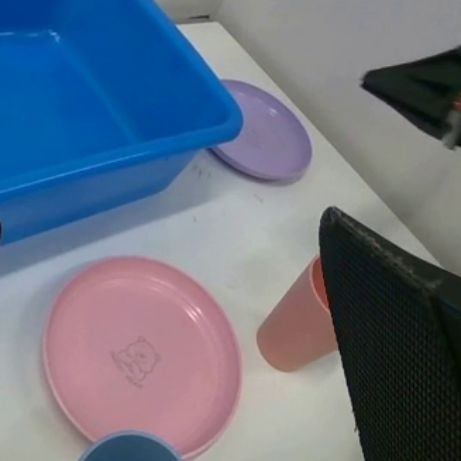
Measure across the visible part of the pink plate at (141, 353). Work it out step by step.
Physical size ≈ 19.8 cm
Edge pixels: (43, 335), (242, 371)
Apparent size = √((242 − 43)² + (371 − 335)²) = 202 px
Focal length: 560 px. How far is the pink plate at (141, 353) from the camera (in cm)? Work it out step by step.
Distance = focal length × physical size / apparent size = 560 × 19.8 / 202 = 54.9 cm
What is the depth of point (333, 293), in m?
0.134
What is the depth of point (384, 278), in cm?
10.1
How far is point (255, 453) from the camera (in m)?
0.520
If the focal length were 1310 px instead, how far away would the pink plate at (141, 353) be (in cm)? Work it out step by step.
Distance = focal length × physical size / apparent size = 1310 × 19.8 / 202 = 128.4 cm
